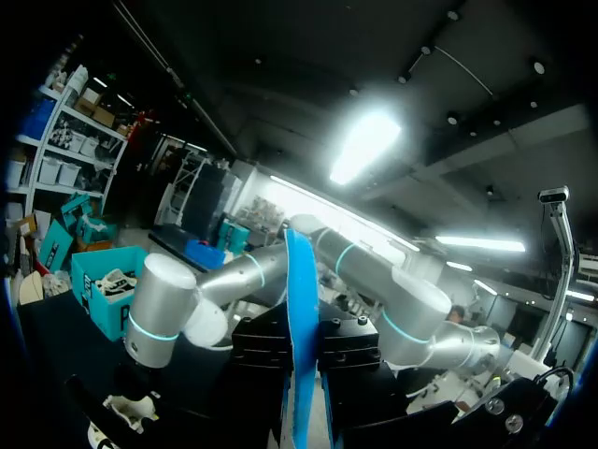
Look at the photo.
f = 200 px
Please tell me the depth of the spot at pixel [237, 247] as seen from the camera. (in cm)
about 214.5 cm
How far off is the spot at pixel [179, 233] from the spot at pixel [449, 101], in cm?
about 330.8 cm
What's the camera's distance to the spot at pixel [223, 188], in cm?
about 180.0 cm
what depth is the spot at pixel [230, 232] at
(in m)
about 2.084 m
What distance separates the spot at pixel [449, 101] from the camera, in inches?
about 55.1 in
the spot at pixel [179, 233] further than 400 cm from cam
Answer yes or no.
no
